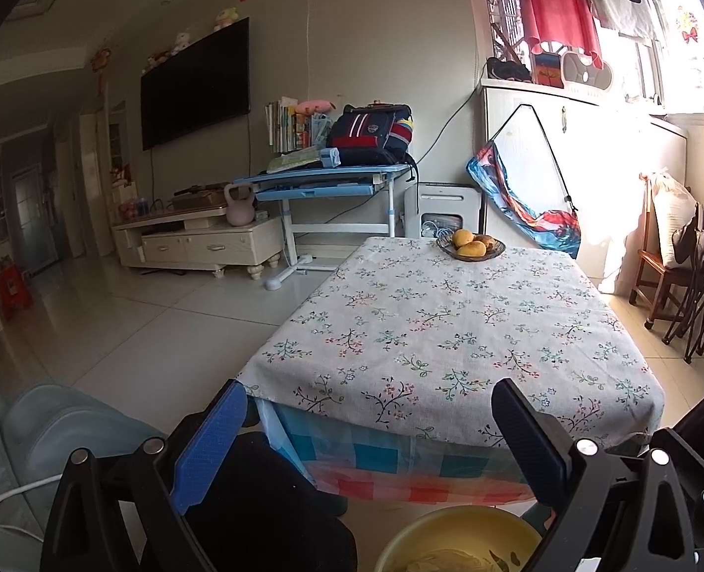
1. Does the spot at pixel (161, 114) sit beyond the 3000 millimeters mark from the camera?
no
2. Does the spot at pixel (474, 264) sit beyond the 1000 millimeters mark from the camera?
no
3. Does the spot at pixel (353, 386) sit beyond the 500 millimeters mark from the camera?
no
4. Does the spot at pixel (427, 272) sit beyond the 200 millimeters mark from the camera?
yes
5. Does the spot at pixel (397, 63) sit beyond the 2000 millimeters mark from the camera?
no
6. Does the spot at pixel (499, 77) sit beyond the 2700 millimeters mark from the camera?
no
